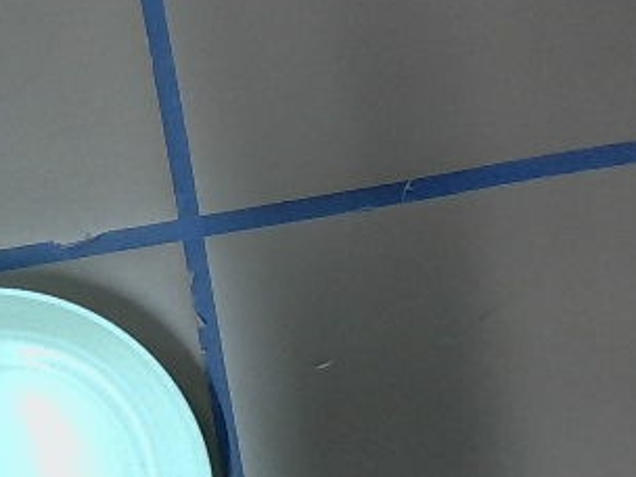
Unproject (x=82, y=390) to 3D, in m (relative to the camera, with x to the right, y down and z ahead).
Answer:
(-0.109, 0.070, 0.443)

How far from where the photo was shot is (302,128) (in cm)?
44.4

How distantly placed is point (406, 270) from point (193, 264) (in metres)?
0.098

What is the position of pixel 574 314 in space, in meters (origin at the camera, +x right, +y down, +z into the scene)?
(0.117, 0.036, 0.459)

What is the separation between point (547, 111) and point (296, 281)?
0.134 meters

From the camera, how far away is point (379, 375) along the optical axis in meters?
0.457

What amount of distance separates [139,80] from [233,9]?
2.03 inches

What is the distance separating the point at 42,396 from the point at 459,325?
19.6 centimetres

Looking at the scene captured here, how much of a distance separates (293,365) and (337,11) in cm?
16.0

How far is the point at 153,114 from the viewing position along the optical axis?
1.442ft

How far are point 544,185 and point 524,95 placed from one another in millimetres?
41

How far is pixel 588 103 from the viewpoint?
1.475 ft

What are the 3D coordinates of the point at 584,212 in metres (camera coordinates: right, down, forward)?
(0.120, -0.011, 0.454)

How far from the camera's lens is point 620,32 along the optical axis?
0.447m

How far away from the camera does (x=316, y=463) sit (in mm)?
460

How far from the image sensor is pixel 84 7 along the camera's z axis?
0.433 meters

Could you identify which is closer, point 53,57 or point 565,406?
point 53,57

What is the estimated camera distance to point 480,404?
0.461m

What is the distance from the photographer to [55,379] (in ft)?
1.452
